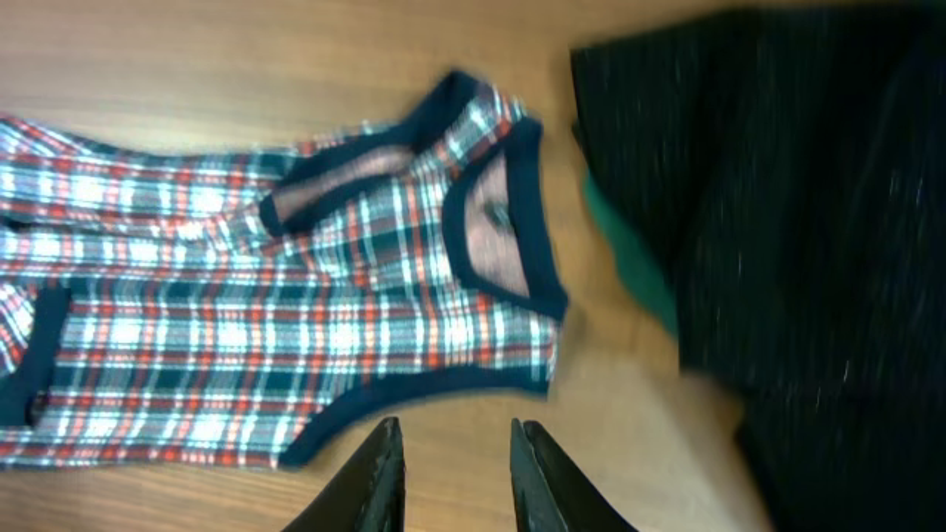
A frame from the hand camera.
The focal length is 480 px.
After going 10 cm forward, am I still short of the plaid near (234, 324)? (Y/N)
Y
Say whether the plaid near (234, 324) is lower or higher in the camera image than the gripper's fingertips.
higher
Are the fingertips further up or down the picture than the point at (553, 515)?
up
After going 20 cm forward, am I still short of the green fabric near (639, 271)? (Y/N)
Y
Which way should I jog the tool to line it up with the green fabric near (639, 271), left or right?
right
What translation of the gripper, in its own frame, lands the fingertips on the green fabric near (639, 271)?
right: 13.2 cm, down: 8.9 cm and forward: 26.7 cm
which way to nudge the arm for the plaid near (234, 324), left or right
left
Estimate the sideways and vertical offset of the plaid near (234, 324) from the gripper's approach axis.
left: 19.0 cm and down: 13.2 cm
